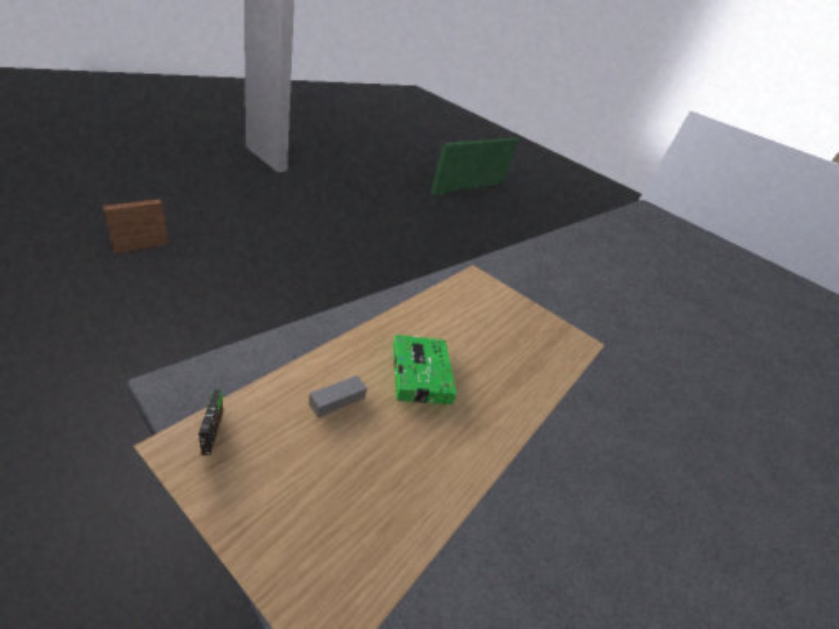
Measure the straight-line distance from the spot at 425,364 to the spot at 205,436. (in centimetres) 29 centimetres
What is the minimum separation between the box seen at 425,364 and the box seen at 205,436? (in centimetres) 21 centimetres
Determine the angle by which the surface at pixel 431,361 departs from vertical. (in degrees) 90°
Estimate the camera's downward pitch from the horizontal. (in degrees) 37°
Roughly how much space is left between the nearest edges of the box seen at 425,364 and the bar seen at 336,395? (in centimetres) 4 centimetres
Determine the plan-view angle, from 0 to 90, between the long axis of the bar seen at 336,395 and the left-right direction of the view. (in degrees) 38°
